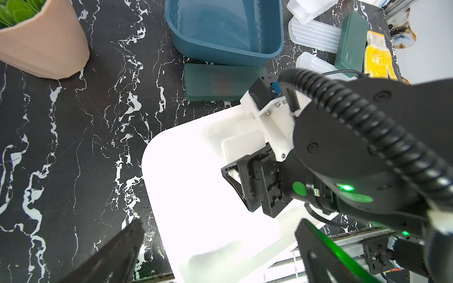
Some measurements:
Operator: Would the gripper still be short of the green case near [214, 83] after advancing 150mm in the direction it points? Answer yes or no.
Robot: yes
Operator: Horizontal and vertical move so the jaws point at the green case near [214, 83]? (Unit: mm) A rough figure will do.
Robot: 14mm to the left and 34mm up, then it's aligned.
